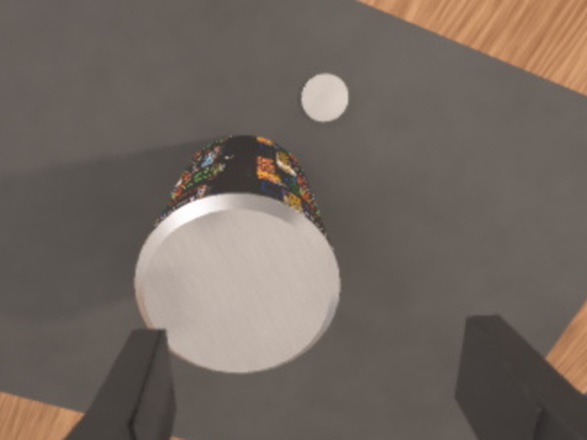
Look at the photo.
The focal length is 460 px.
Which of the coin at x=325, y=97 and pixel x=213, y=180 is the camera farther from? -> coin at x=325, y=97
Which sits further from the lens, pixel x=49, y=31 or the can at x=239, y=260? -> pixel x=49, y=31
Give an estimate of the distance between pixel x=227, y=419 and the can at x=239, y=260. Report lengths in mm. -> 210
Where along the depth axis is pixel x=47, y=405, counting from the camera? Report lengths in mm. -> 308
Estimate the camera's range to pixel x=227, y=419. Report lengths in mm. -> 323
